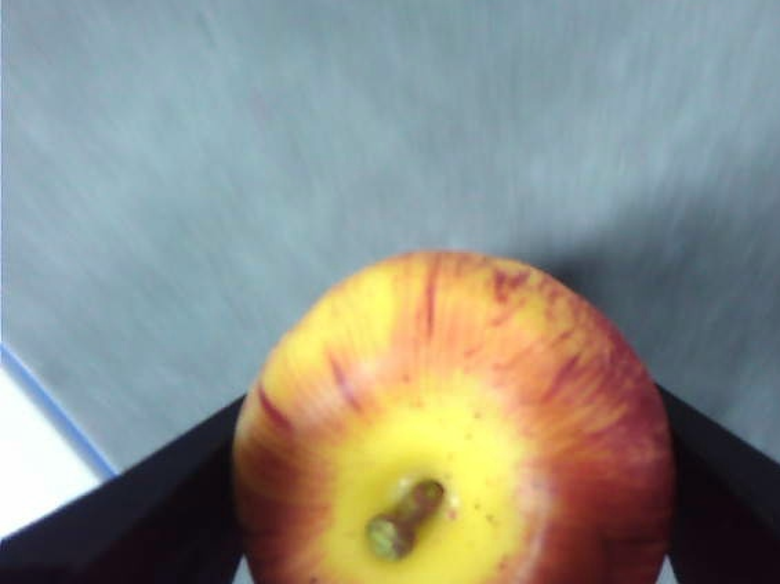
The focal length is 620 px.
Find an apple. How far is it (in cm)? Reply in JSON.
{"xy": [456, 424], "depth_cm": 8.2}
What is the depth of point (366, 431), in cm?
8.3
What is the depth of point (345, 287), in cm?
9.4
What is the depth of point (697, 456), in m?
0.091
